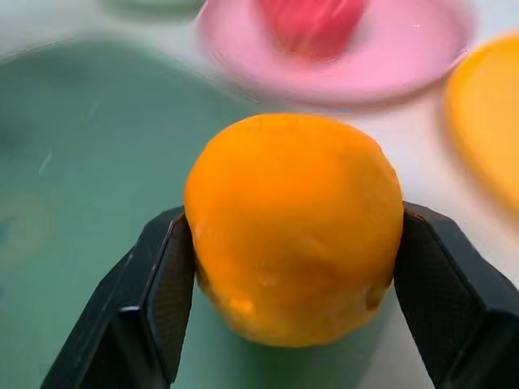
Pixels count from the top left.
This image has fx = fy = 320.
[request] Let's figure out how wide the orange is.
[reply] A grasp on the orange requires a jaw opening of about 0.051 m.
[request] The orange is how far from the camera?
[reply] From where the picture was taken, the orange is about 0.069 m away.
